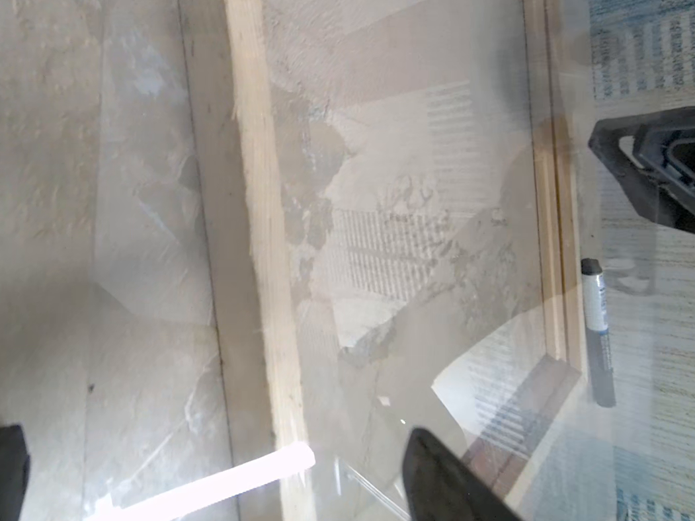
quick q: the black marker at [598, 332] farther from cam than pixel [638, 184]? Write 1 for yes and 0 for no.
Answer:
1
